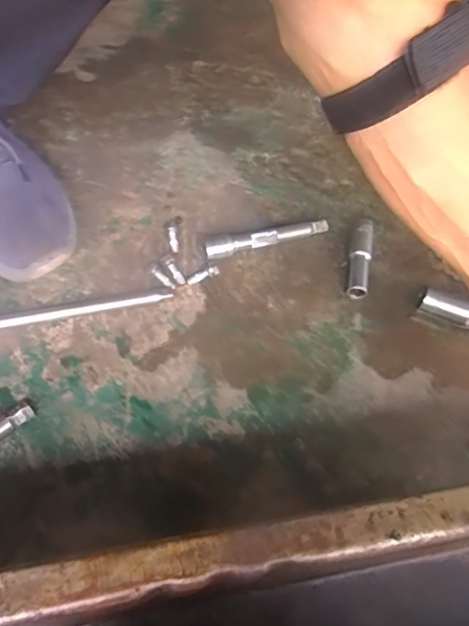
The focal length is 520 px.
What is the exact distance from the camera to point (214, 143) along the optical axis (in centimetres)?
56.1

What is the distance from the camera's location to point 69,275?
45.8 centimetres

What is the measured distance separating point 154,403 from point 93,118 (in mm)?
335

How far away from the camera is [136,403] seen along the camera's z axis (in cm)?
40.7

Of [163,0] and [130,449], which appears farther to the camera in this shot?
[163,0]

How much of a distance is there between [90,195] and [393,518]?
1.260 feet

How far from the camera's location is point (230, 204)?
1.719 ft

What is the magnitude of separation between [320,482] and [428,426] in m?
0.103

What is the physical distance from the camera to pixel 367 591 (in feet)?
1.214

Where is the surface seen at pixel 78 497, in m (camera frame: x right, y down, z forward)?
(-0.111, 0.130, 0.364)

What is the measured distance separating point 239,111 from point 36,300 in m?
0.320

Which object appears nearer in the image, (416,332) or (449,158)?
(449,158)

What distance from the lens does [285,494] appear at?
15.46 inches

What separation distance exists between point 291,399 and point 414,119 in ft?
0.814

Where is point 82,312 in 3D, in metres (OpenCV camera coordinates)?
(-0.132, -0.001, 0.440)

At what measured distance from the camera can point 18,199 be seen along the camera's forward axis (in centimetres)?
43.4

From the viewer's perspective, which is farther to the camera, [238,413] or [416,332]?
[416,332]

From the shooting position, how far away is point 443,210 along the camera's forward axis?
26.3 centimetres

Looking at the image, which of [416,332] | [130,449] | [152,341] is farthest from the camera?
[416,332]

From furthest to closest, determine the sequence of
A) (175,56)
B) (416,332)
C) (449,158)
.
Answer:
1. (175,56)
2. (416,332)
3. (449,158)

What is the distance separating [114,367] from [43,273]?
0.103m

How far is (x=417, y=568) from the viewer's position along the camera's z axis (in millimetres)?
379

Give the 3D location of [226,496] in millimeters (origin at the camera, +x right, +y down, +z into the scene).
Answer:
(-7, 132, 382)
